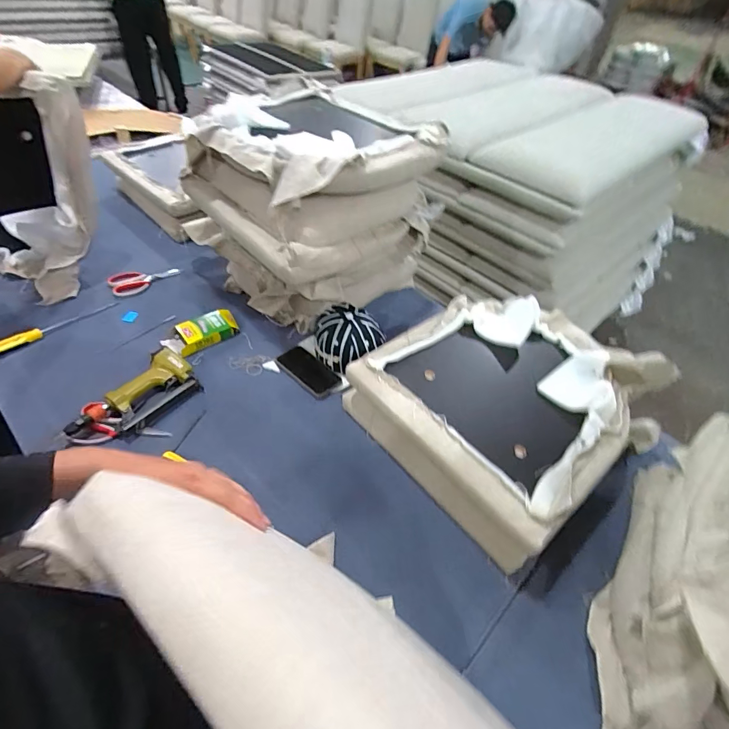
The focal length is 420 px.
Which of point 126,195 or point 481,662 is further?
point 126,195

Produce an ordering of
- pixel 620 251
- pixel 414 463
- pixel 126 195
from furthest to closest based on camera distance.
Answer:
pixel 620 251
pixel 126 195
pixel 414 463

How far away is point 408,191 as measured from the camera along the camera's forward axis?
37.69 inches

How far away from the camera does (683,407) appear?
2165 millimetres

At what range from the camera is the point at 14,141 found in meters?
0.97

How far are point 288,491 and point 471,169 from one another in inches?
45.94

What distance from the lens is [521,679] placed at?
607 millimetres

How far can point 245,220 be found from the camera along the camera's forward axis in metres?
0.88

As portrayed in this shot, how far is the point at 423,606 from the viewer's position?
2.196 ft

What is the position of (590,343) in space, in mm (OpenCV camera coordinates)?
(493, -47, 907)

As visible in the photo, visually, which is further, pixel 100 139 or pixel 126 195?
pixel 100 139

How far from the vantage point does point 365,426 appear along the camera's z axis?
87.3 centimetres

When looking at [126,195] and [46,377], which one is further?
[126,195]

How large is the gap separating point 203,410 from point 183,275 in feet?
1.71

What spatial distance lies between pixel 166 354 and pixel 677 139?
188.6 centimetres

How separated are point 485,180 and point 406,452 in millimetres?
995

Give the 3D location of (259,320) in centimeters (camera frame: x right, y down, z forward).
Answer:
(-27.0, -11.2, 107.2)

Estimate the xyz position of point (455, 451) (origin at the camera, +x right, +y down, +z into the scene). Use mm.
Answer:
(158, 151, 721)

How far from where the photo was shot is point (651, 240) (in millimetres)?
1978

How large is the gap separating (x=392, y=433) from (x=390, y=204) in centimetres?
50.9

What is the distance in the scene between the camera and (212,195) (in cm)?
95.6

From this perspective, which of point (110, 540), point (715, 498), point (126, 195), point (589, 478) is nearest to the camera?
point (110, 540)

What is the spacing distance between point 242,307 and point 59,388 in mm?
448
